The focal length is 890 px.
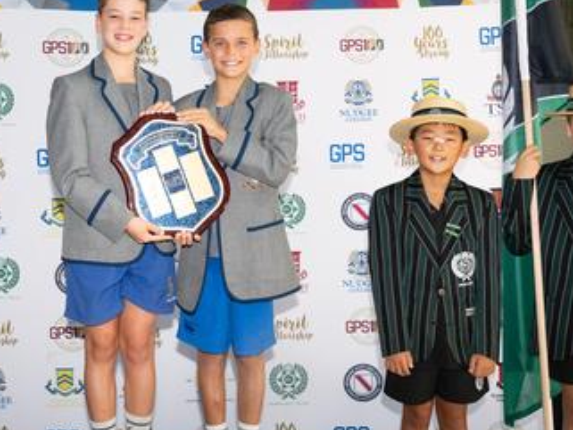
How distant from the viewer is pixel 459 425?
9.28ft

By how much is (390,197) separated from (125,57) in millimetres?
926

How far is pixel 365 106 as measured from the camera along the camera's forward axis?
367 cm

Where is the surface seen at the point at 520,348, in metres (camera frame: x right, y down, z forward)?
(0.66, 0.38, 2.63)

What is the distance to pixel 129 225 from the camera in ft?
7.51

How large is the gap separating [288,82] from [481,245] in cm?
118

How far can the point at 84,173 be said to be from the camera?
2.34 meters

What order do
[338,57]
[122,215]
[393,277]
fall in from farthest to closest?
[338,57]
[393,277]
[122,215]

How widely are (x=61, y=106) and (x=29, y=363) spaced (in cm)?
153

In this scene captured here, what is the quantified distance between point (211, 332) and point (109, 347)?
0.96 feet

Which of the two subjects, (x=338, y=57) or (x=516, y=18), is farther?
(x=338, y=57)

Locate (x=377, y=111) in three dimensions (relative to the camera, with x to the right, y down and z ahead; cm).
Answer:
(36, -42, 367)

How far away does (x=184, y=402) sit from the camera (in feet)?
12.0

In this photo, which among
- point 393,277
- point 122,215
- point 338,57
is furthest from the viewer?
point 338,57

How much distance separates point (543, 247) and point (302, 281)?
1.12m

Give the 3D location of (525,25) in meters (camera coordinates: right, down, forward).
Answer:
(0.63, -0.51, 2.48)

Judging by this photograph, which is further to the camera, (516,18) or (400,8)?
(400,8)

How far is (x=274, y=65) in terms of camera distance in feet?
11.9

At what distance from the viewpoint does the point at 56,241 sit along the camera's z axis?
11.6 feet

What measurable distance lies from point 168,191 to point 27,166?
51.6 inches

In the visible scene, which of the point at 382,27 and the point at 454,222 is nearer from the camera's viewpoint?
the point at 454,222

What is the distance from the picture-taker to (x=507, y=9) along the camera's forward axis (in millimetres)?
2562

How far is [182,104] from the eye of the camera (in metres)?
2.62
